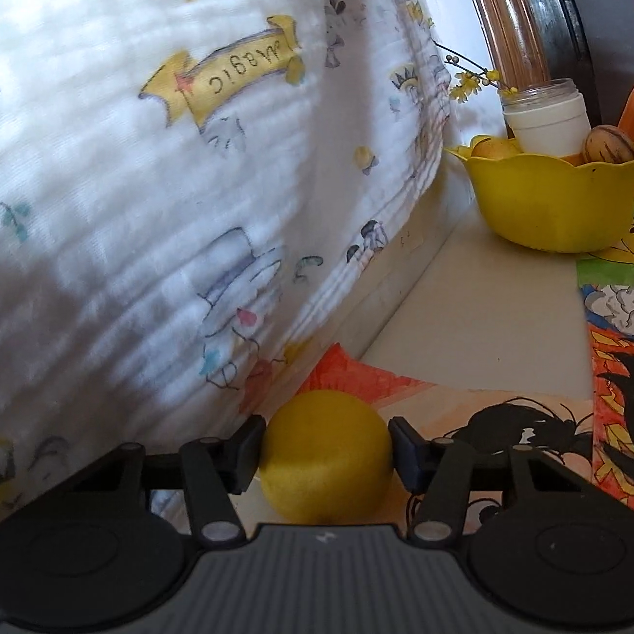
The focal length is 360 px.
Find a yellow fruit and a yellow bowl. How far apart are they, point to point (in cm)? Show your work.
Yellow fruit: at (324, 469), depth: about 11.3 cm
Yellow bowl: at (546, 203), depth: about 23.9 cm
Gap in the image plane: about 23.6 cm
Depth gap = 23.9 - 11.3 = 12.6 cm
Distance = sqrt(gap in the image plane^2 + depth gap^2) = sqrt(23.6^2 + 12.6^2) = 26.8 cm
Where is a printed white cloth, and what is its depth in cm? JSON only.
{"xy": [165, 188], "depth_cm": 7.2}
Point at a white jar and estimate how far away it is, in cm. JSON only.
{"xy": [546, 117], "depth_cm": 21.6}
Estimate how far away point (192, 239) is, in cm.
8.3
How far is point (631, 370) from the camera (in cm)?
15.5
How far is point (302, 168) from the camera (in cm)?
11.6
